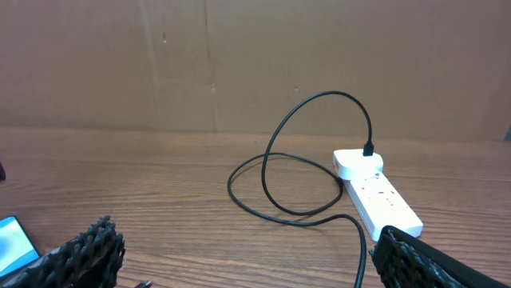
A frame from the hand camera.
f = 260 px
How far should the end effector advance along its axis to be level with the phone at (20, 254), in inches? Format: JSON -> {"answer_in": 5.9}
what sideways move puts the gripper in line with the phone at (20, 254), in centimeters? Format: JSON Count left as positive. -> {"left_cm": 27.9}
